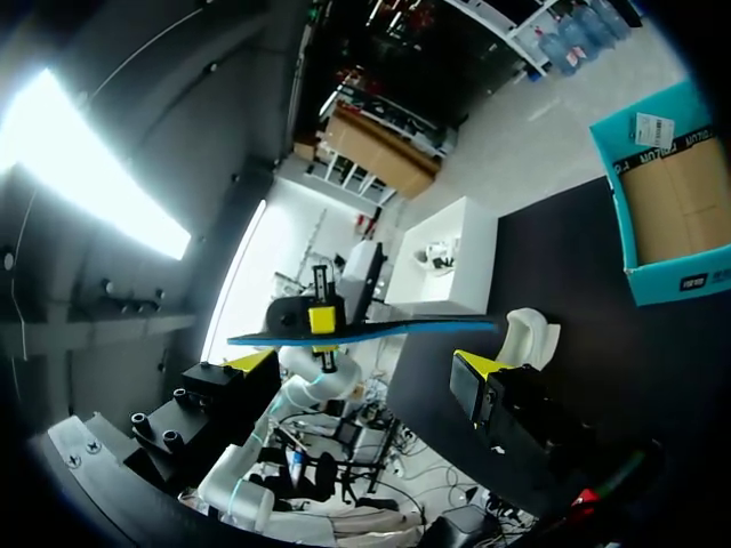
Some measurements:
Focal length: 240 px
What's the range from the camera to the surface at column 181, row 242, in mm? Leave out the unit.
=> 1840
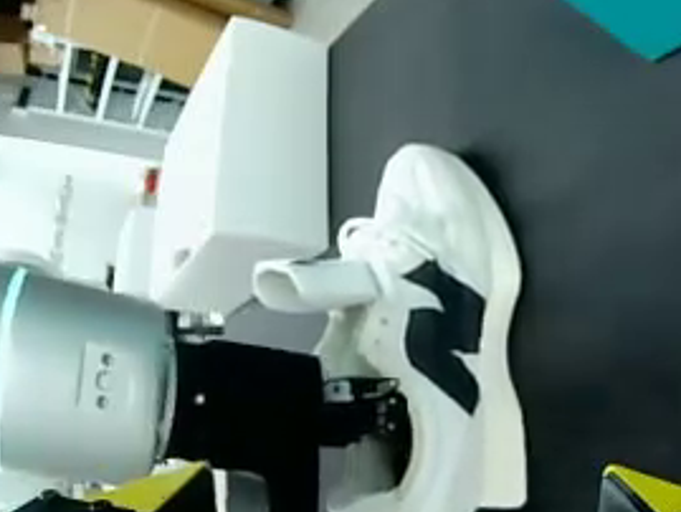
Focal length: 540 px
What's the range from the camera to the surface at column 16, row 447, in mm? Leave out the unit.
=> 185
